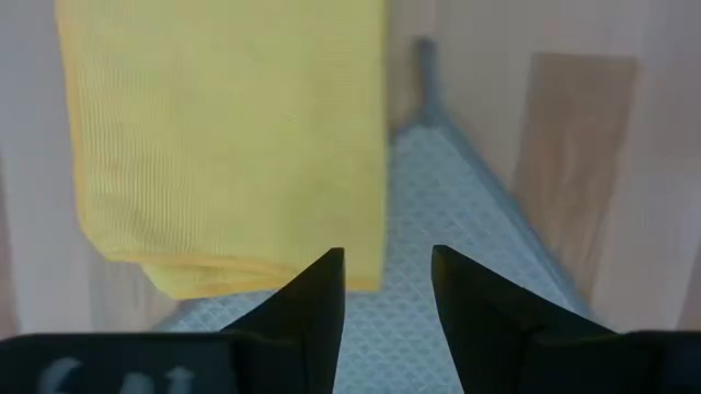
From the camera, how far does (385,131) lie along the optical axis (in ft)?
0.548

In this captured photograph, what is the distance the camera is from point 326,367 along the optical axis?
0.250 ft

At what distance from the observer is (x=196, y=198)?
0.180 meters

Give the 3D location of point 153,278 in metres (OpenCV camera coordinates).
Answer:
(-0.108, 0.042, 0.190)

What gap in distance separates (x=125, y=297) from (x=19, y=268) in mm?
61

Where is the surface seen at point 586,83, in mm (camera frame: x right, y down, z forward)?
(105, -53, 158)

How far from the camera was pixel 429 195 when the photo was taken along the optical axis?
6.69 inches

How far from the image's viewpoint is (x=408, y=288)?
0.180m

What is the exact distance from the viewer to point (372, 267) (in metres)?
0.179

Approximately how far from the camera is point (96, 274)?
0.191 meters

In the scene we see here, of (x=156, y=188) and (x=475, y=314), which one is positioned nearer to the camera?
(x=475, y=314)

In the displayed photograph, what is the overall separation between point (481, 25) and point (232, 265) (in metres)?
0.166

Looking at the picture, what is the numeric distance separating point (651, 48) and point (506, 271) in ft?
0.386

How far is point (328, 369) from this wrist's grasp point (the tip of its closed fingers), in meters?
0.040

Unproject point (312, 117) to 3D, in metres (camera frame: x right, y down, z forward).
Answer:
(-0.019, -0.039, 0.167)

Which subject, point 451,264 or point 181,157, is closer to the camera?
point 451,264

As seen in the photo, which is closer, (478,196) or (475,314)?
(475,314)

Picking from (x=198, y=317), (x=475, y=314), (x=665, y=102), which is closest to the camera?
(x=475, y=314)

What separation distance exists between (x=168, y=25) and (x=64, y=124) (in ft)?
0.244

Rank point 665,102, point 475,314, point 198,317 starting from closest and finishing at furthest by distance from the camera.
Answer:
point 475,314 < point 665,102 < point 198,317

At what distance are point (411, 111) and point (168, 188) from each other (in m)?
0.127

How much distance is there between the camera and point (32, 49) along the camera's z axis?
0.171m

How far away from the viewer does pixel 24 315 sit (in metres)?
0.199

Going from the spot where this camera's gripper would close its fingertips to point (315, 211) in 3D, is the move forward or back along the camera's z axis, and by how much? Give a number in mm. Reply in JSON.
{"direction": "forward", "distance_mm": 65}

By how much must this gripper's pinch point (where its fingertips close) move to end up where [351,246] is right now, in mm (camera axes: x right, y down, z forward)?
(-12, 4, 67)

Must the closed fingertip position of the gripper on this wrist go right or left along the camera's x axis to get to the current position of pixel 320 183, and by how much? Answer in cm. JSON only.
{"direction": "left", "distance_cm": 2.6}

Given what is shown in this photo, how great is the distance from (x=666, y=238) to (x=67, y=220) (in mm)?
304
